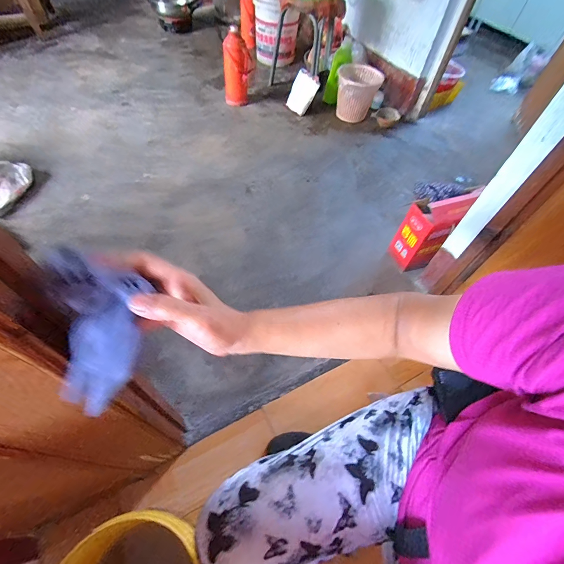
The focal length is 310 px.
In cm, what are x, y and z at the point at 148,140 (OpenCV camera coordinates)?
(-64.4, -68.0, 148.4)

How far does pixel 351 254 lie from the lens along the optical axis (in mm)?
1207

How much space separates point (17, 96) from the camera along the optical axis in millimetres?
1534

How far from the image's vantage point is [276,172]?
4.647 ft

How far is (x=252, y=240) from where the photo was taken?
47.25 inches

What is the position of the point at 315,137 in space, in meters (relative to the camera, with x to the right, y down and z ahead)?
(0.174, -0.758, 1.615)

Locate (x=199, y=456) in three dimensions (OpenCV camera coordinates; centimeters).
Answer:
(-20.9, 44.0, 77.8)

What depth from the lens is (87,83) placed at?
1686mm

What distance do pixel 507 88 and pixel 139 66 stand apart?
226.9 centimetres

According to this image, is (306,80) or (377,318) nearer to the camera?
(377,318)

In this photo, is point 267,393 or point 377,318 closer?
point 377,318

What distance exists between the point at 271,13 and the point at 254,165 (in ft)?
3.22

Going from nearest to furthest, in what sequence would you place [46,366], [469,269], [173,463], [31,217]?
[46,366], [173,463], [469,269], [31,217]

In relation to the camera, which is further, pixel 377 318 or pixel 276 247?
pixel 276 247

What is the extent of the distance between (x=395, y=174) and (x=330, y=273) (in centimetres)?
65.0

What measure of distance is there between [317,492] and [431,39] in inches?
73.82

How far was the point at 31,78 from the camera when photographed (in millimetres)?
1647

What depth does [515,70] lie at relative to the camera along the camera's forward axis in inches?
77.28

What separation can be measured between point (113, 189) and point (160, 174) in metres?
0.20

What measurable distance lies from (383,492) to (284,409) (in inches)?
19.37

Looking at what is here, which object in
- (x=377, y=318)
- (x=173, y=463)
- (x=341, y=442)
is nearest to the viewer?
(x=377, y=318)

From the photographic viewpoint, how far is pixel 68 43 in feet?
6.24

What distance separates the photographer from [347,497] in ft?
1.32
